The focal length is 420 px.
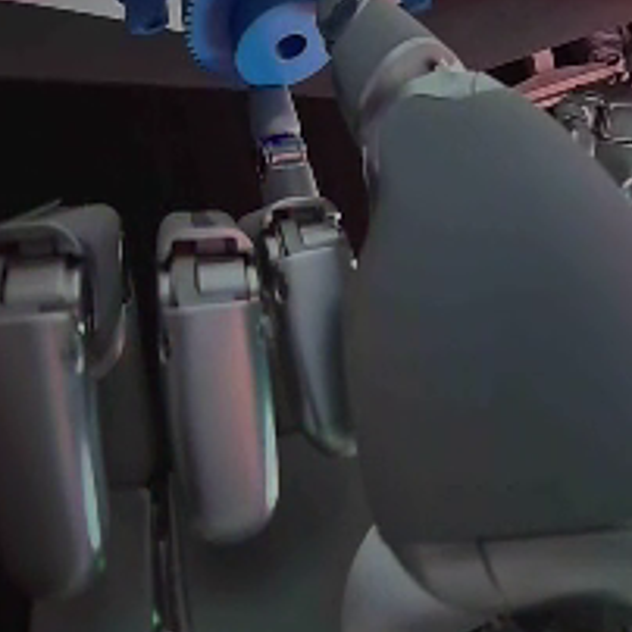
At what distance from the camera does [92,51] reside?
197mm

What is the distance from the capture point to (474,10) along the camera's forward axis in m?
0.274

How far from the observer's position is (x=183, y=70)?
0.268 metres

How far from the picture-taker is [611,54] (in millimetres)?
1176

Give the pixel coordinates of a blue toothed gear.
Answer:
(280,1)

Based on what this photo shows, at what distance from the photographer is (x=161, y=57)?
23.5 cm
